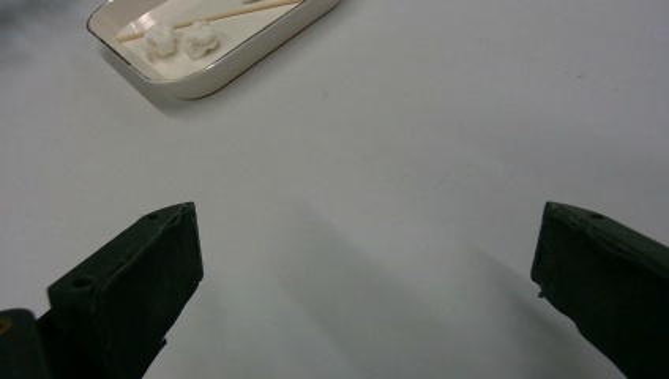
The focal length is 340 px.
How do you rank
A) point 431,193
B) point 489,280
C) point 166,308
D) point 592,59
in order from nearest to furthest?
point 166,308 → point 489,280 → point 431,193 → point 592,59

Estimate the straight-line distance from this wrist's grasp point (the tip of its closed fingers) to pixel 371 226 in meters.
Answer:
0.017

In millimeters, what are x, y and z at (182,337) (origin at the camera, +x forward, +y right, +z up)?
(116, -52, -51)

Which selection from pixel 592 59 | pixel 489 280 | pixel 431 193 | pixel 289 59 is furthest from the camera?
pixel 289 59

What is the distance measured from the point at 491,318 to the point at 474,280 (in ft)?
0.040

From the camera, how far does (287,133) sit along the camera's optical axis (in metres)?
0.164

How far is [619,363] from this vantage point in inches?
2.60

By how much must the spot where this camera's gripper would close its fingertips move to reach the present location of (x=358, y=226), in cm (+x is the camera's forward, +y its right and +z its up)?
(1.6, 0.1, -0.7)

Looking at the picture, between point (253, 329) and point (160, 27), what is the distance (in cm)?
20.6

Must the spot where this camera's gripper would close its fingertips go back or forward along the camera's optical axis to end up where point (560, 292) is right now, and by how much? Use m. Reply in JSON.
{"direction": "back", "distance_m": 0.034}

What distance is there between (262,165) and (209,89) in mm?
66

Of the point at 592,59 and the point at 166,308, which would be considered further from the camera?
the point at 592,59

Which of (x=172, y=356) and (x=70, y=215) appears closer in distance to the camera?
(x=172, y=356)

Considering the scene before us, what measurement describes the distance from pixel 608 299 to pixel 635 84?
0.123 metres

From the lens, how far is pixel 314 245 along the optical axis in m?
0.127

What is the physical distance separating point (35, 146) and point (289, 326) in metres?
0.195

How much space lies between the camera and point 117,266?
60mm

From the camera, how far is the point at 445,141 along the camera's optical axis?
14.3 cm

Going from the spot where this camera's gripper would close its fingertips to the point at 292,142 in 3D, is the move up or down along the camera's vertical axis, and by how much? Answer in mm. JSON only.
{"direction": "up", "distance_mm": 28}

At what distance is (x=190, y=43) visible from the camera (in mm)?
211

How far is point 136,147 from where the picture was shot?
7.09 inches

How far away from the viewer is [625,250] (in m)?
0.063

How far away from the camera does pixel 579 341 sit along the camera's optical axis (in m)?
0.094

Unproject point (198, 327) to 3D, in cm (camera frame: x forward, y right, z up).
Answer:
(11.7, -4.7, -4.8)

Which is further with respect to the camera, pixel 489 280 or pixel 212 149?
pixel 212 149

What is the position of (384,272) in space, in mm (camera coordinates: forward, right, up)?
(116, 17, -28)

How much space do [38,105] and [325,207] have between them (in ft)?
0.723
